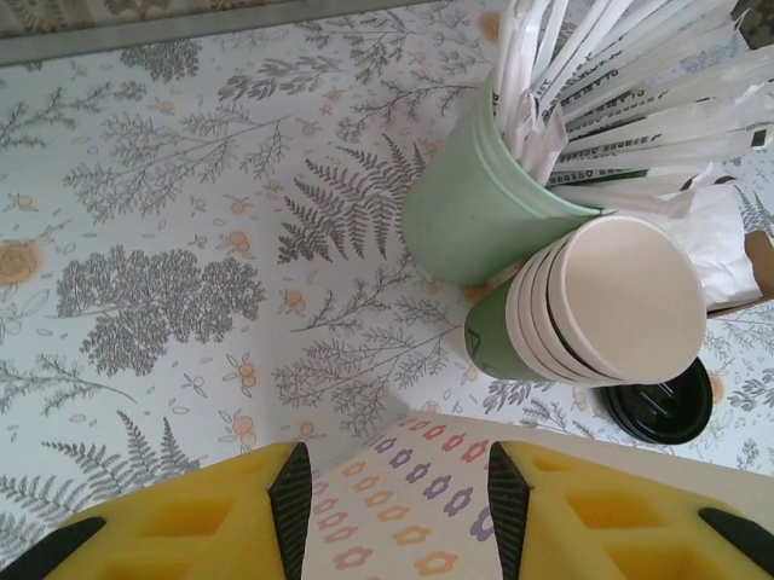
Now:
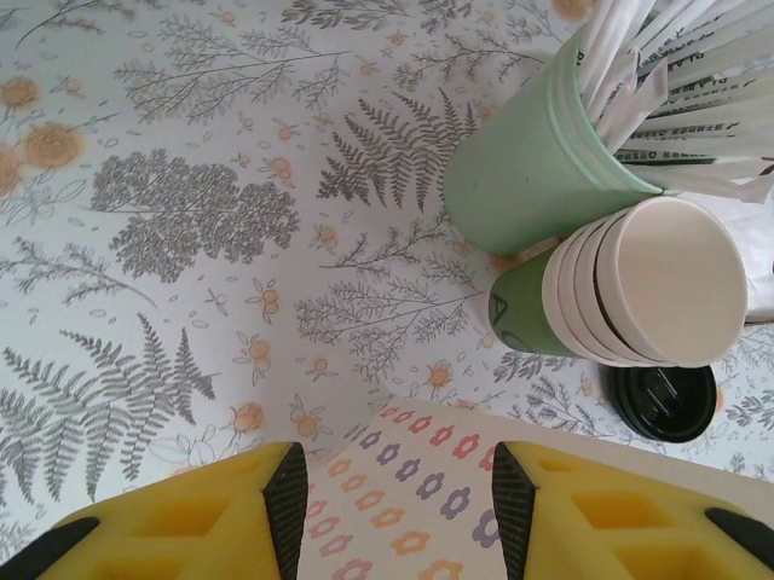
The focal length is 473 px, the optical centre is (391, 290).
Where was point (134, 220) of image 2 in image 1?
[102, 319]
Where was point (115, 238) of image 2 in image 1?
[85, 341]
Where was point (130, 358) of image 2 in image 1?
[115, 457]
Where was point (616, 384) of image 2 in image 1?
[608, 395]
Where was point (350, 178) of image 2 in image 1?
[308, 238]
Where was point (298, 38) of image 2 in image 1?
[237, 113]
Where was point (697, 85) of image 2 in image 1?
[618, 100]
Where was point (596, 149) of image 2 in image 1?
[526, 183]
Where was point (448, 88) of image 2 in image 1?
[391, 133]
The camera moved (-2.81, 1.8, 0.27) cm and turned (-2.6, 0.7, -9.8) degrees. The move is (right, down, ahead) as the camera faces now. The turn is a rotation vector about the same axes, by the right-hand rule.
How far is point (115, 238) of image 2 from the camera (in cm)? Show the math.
In image 1: (85, 341)
Lens distortion: small
Without the rotation = (85, 341) rotated by (2.6, -0.7, 9.8) degrees = (75, 266)
Shift in x = 75 - 115 = -40 px
Pixels from centre = 75 - 391 = -316 px
Depth = (focal length * move right - pixels from centre * move ahead) / shift = (473 * (-2.81) - (-316) * 0.27) / (-40) = (-1329.13 - (-85.32)) / (-40) = -1243.81 / (-40) = 31.1 cm
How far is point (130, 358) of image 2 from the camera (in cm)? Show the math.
In image 1: (115, 457)
Lens distortion: small
Without the rotation = (115, 457) rotated by (2.6, -0.7, 9.8) degrees = (88, 385)
Shift in x = 88 - 130 = -42 px
Pixels from centre = 88 - 391 = -303 px
Depth = (focal length * move right - pixels from centre * move ahead) / shift = (473 * (-2.81) - (-303) * 0.27) / (-42) = (-1329.13 - (-81.81)) / (-42) = -1247.32 / (-42) = 29.7 cm
